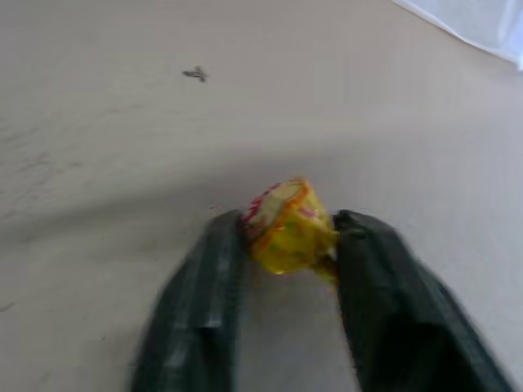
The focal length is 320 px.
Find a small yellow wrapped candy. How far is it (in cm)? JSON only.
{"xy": [286, 227], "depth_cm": 8.8}
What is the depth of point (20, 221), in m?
0.084
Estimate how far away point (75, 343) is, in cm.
7.4
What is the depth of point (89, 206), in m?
0.091
